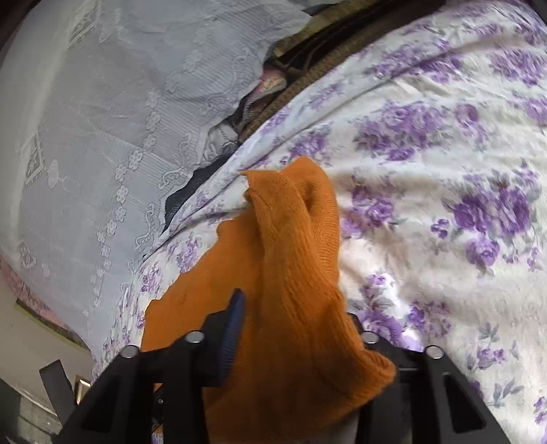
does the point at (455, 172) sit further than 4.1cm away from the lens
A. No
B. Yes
B
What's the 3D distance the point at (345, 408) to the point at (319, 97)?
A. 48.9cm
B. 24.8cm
B
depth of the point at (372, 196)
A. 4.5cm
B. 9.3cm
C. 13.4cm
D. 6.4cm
C
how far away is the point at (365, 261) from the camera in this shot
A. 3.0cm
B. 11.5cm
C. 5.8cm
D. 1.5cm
B
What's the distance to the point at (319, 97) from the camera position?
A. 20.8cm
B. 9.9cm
A
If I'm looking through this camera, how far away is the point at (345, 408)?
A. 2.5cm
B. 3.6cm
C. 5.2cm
C
